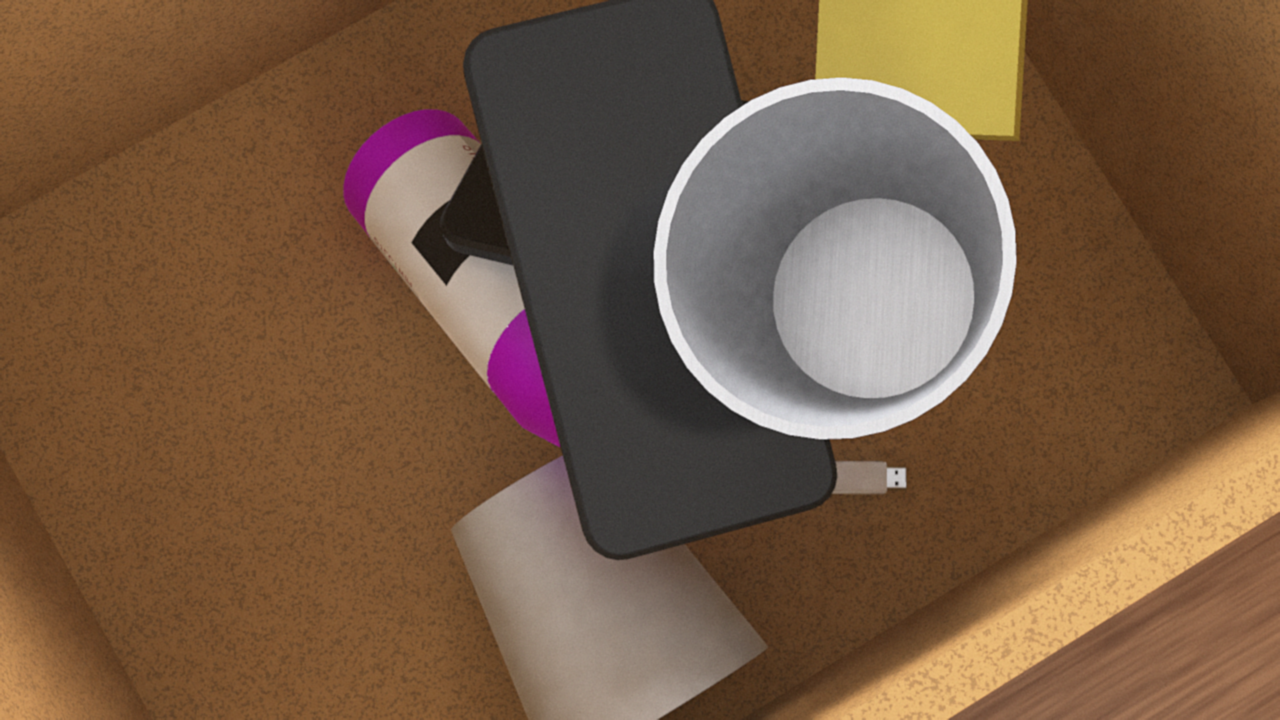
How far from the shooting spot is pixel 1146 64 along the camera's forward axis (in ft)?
2.124

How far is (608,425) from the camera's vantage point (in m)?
0.589

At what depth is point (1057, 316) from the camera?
0.718 metres

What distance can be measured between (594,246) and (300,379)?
0.512ft

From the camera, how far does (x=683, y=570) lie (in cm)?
63.6

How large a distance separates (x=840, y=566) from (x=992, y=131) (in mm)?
200

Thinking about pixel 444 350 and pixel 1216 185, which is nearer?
pixel 1216 185

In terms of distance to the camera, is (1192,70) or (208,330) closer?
(1192,70)

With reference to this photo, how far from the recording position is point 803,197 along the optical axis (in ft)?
1.853

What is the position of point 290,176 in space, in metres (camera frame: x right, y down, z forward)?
(-0.120, -0.063, 0.713)

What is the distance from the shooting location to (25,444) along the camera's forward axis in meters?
0.694

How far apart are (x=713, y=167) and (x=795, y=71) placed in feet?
0.716

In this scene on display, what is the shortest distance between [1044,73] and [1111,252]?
0.220 feet

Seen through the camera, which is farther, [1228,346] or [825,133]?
[1228,346]

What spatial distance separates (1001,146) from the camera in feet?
2.385

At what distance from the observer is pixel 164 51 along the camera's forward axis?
652 mm

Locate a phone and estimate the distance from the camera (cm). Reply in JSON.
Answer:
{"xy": [587, 274], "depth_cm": 59.0}

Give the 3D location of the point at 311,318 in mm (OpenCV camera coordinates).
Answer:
(-112, -14, 706)
